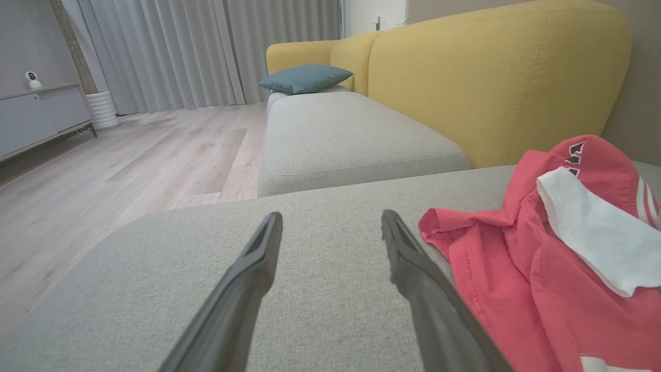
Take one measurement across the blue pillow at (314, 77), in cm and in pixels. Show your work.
Actual span ≈ 65.6 cm
Opposite edges: (259, 85), (352, 73)
Apparent span = √((352 − 259)² + (85 − 73)²) = 94 px
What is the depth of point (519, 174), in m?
0.302
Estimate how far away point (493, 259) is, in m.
0.238
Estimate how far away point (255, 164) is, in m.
1.525
